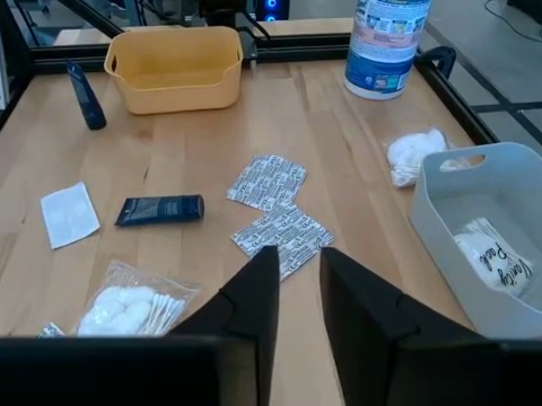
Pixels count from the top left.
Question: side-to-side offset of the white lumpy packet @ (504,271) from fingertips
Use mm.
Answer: right 229 millimetres

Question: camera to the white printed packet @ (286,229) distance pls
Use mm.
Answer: roughly 434 millimetres

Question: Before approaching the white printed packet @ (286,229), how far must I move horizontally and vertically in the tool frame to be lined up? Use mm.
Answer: right 10 millimetres / down 127 millimetres

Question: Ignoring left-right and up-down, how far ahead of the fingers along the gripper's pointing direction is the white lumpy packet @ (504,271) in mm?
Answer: roughly 226 millimetres

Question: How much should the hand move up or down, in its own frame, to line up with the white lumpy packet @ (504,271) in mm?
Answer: down 141 millimetres

